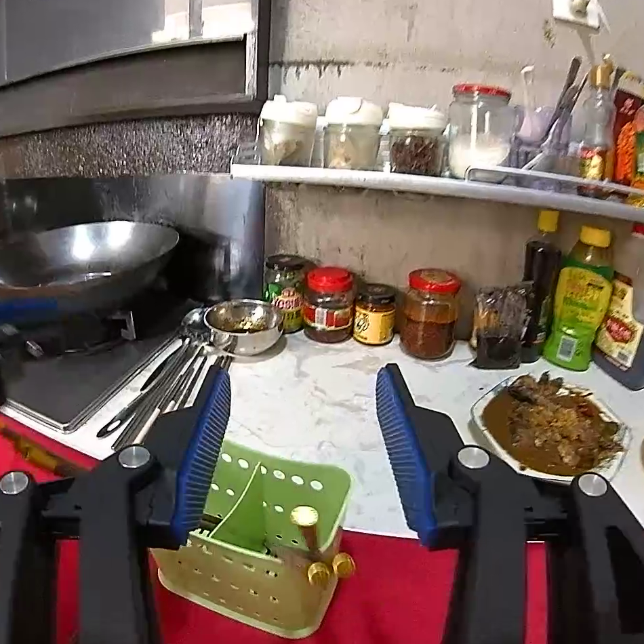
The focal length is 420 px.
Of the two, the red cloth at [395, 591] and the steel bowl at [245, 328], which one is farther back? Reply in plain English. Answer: Looks like the steel bowl.
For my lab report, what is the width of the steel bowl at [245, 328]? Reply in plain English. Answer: Around 4.6 in across.
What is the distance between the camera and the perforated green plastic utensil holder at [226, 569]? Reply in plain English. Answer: That's 8.4 in.
